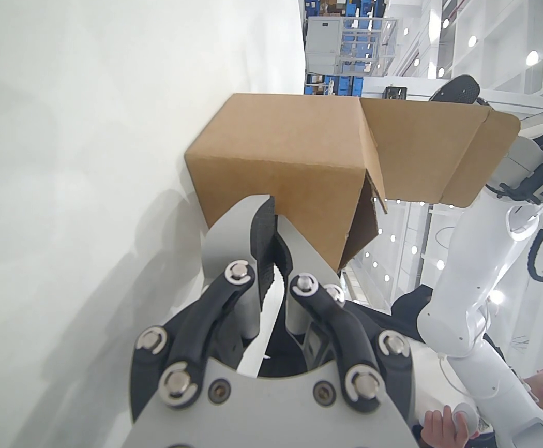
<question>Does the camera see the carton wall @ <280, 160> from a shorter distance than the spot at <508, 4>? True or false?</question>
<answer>True.</answer>
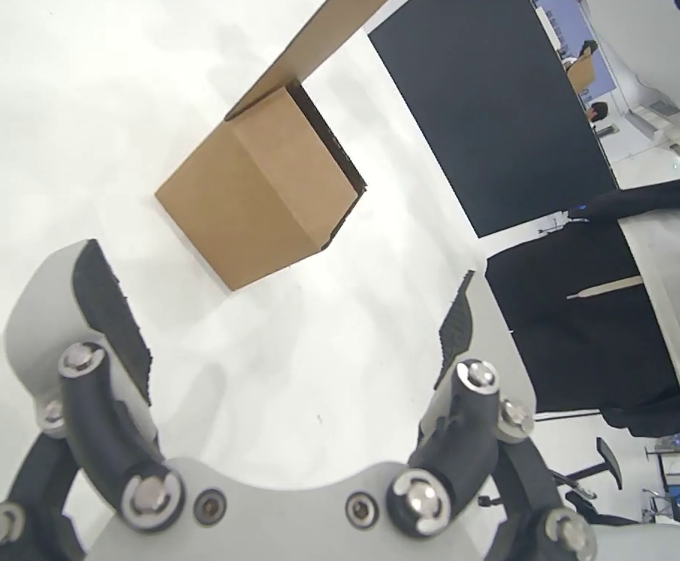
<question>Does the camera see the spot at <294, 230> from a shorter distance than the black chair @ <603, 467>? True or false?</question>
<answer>True.</answer>
